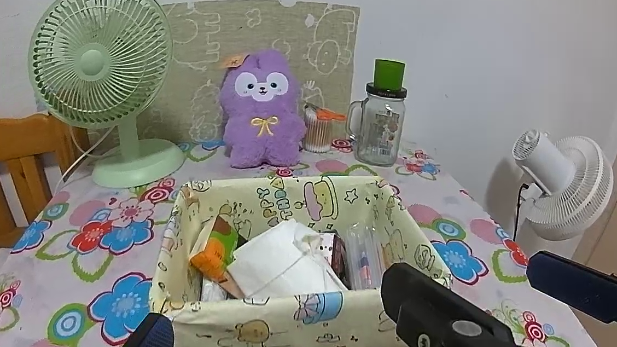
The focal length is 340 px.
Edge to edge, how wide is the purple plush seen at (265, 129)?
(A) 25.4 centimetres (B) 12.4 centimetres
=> B
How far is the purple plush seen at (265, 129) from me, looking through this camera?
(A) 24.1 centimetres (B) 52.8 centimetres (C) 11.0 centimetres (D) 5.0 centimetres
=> B
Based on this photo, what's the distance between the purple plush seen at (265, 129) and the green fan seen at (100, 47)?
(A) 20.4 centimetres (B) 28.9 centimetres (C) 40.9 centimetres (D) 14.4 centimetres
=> B
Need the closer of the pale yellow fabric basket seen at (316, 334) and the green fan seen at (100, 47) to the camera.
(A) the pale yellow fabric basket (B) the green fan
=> A
